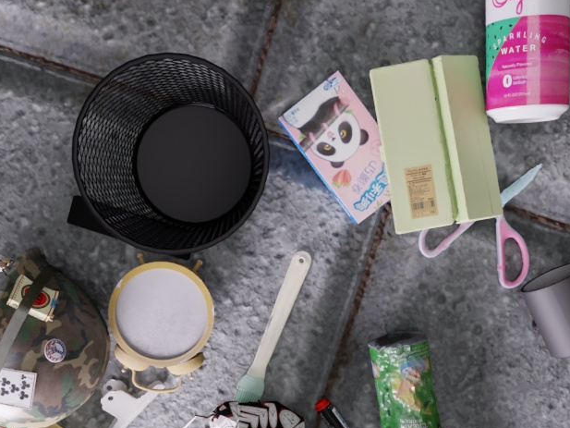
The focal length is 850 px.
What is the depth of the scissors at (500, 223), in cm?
99.4
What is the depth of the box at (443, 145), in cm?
94.6
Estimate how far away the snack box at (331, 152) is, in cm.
97.4
